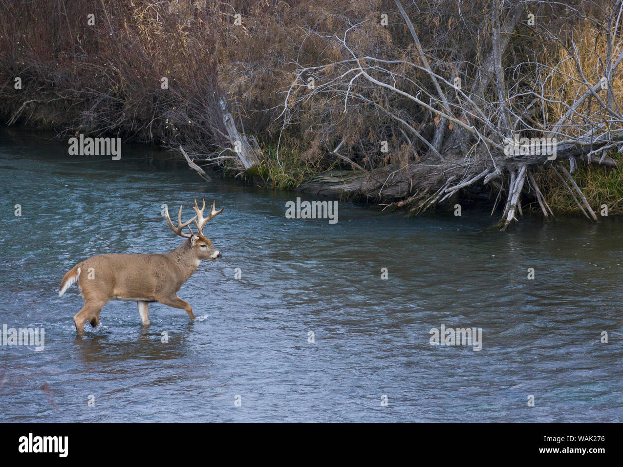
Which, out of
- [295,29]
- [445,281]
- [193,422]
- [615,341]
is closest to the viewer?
[193,422]

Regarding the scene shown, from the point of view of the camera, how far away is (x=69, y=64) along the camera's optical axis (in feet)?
81.1

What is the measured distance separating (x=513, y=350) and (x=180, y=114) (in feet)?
46.3

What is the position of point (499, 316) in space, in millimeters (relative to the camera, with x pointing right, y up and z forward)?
(2426, -1075, 9859)

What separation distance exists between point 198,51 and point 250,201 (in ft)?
17.6

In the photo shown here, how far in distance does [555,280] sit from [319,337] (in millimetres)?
4328

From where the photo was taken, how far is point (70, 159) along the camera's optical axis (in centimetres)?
2125

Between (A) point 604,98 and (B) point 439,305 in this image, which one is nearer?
(B) point 439,305

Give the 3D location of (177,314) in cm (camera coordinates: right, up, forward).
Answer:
(-173, -105, 984)

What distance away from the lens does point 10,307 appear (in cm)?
984

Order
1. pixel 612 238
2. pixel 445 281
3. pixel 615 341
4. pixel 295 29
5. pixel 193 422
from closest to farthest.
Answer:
1. pixel 193 422
2. pixel 615 341
3. pixel 445 281
4. pixel 612 238
5. pixel 295 29

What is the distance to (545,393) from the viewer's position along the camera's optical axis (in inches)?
291

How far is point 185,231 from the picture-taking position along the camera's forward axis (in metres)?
15.0

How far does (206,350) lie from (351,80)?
655 centimetres

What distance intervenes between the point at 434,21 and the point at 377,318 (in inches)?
312

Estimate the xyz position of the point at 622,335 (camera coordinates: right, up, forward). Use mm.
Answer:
(3706, -1213, 9100)

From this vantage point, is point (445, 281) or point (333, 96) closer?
point (445, 281)

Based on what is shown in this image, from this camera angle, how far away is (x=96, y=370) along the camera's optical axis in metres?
7.83

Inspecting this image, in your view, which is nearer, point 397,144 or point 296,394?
point 296,394

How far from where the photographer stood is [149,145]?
78.5 feet

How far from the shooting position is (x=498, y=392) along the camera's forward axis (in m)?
7.39

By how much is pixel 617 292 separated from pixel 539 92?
6326 mm

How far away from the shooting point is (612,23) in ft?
49.1
